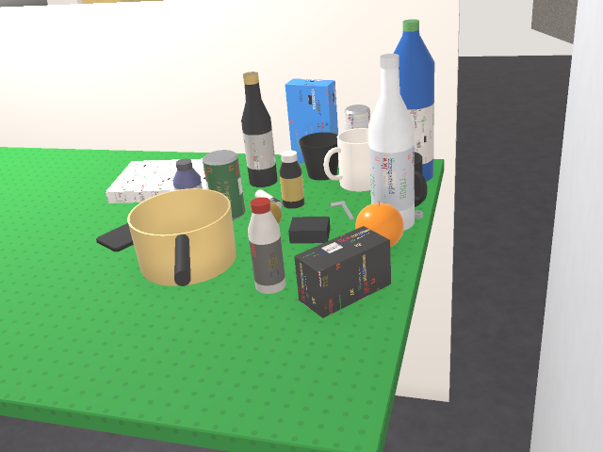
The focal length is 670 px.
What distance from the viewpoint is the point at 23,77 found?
1.883 m

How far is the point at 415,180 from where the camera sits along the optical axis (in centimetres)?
123.2

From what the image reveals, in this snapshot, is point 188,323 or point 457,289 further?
point 457,289

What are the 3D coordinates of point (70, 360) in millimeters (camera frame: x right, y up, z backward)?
(-323, -188, -937)

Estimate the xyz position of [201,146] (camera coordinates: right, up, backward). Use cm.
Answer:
(-27.4, 21.8, -183.5)

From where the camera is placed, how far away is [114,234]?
4.086 ft

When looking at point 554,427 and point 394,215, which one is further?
point 554,427

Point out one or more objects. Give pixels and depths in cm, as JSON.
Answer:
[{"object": "mug", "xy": [351, 160], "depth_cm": 130.9}, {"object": "box", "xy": [343, 270], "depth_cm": 96.3}, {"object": "cup", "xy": [318, 153], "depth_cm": 135.9}]

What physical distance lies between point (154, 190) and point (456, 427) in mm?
1147

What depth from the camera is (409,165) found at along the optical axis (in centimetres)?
113.1

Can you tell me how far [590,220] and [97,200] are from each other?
95.8 centimetres

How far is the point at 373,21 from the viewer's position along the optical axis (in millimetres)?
1549

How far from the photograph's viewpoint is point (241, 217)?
1281mm

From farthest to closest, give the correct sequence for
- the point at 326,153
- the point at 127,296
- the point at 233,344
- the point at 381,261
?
the point at 326,153, the point at 127,296, the point at 381,261, the point at 233,344

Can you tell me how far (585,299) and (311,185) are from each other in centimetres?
62.1

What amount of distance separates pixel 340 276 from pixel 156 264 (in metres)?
0.307

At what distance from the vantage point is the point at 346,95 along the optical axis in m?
1.653

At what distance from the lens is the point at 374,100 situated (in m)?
1.640
